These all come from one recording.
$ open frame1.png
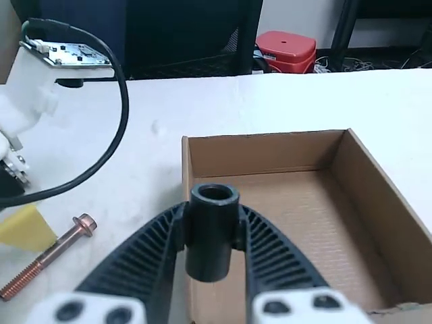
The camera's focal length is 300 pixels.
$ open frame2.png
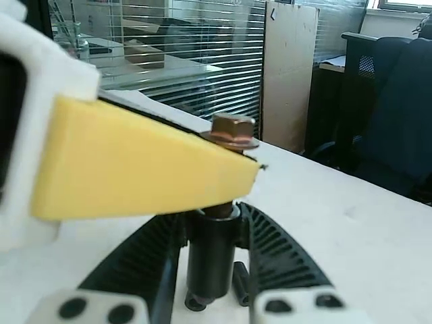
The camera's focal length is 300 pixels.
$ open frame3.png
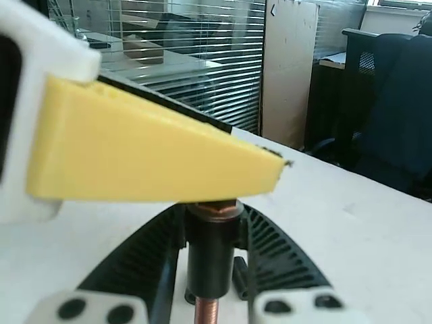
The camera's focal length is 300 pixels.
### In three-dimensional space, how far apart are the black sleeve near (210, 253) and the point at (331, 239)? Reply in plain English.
Best guess: 9.5 inches.

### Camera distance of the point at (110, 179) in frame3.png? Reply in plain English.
Maybe 2.8 inches.

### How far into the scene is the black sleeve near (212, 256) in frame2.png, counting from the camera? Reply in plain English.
Approximately 4.9 inches.

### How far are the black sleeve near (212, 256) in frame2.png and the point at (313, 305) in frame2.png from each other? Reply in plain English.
roughly 2.2 inches

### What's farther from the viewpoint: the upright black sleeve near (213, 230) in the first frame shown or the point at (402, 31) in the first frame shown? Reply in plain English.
The point at (402, 31) in the first frame shown is farther.

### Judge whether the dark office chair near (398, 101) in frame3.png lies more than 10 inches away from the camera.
Yes

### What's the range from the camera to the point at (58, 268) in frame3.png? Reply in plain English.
10.3 inches from the camera.

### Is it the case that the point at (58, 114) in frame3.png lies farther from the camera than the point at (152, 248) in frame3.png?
No

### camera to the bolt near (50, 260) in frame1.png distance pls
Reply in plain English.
8.7 inches.

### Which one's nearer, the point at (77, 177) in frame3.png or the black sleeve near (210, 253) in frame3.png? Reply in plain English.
The point at (77, 177) in frame3.png is nearer the lens.

